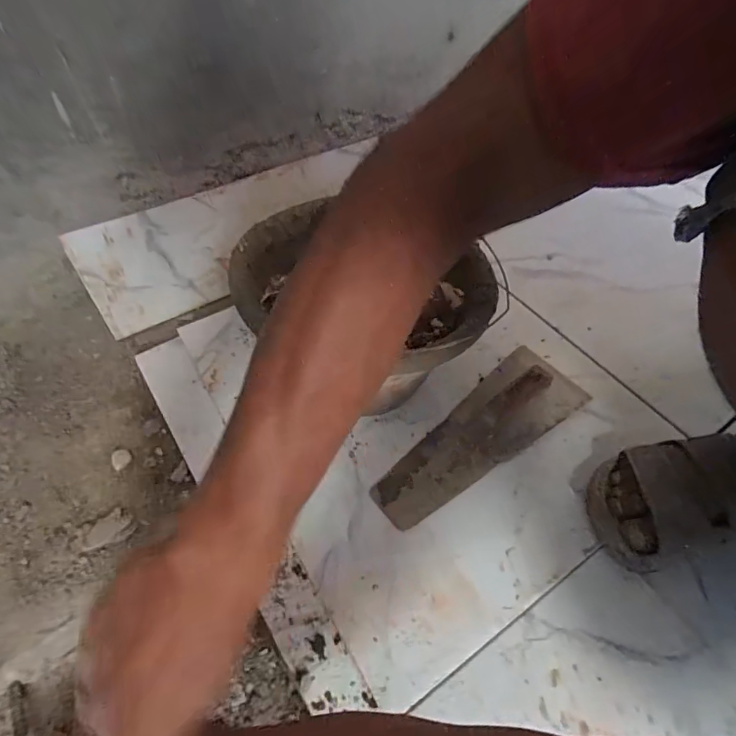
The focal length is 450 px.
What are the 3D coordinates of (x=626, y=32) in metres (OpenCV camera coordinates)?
(0.111, -0.144, 0.195)

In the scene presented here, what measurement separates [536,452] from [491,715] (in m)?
0.257

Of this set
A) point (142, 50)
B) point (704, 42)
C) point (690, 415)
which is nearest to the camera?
point (704, 42)

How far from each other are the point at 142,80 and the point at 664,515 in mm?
740

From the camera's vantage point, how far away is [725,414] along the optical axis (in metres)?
0.555

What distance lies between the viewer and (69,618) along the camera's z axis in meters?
0.421

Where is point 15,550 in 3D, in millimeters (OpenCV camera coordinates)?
(-359, 187, 462)

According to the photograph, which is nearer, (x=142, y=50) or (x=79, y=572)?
(x=79, y=572)

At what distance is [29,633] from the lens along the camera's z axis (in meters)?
0.409

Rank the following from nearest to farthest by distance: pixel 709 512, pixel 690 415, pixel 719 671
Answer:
pixel 719 671 < pixel 709 512 < pixel 690 415

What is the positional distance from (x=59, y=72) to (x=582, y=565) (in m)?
0.723

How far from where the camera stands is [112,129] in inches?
20.93

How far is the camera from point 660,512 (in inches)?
17.56

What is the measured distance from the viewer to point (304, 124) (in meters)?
0.678

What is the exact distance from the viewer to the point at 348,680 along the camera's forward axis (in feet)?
1.270

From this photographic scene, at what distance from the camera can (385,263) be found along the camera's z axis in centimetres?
20.7

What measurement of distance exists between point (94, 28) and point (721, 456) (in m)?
0.779

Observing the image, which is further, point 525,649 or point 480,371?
point 480,371

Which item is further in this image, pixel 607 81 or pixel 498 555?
pixel 498 555

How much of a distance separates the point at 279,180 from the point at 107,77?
249 millimetres

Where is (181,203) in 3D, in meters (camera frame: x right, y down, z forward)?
(-0.257, -0.227, 0.623)

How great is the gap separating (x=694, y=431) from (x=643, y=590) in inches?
9.05

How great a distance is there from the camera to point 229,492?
0.213 metres
